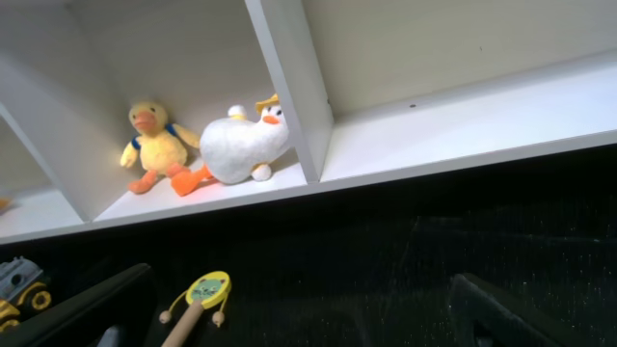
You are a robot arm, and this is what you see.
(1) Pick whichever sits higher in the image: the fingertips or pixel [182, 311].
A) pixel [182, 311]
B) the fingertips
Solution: B
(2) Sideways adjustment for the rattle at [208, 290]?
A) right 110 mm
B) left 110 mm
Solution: B
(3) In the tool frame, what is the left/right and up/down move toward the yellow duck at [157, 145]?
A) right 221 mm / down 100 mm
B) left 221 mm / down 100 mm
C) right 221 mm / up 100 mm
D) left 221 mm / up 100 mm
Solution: B
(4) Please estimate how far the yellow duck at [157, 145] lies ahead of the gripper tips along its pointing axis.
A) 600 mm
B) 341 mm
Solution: B
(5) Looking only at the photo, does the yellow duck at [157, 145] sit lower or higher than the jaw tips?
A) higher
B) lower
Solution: A
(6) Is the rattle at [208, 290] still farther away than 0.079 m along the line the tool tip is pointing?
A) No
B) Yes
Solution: B
